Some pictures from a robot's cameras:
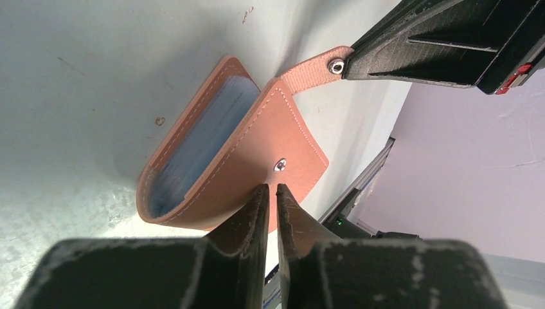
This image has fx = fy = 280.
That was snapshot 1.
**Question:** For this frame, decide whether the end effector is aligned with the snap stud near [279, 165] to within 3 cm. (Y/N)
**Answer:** Y

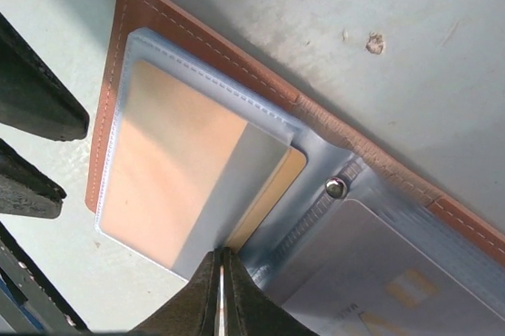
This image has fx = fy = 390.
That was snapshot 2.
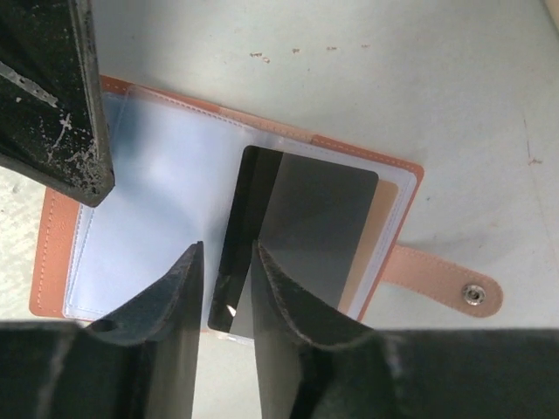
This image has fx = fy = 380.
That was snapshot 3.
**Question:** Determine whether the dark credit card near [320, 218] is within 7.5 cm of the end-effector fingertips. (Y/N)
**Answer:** Y

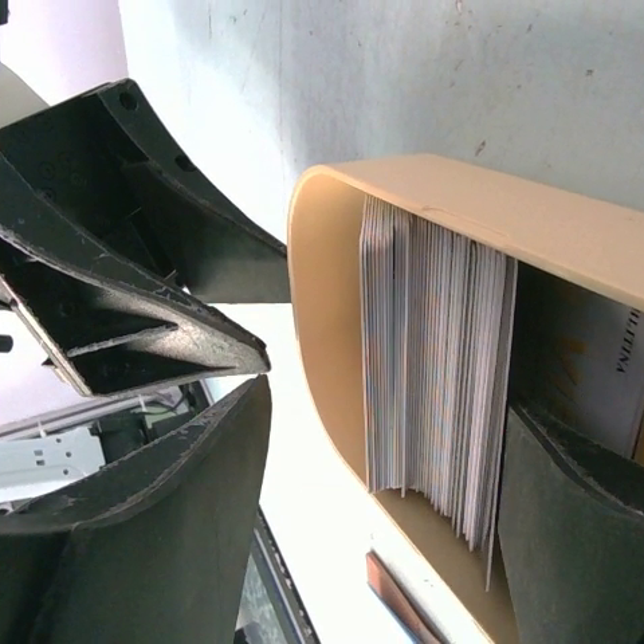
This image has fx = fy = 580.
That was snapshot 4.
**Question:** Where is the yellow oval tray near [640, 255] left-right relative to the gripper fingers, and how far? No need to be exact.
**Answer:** That's 4 cm right.

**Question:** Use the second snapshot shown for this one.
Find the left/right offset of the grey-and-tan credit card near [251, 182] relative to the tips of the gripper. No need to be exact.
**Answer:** It comes to 1 cm right.

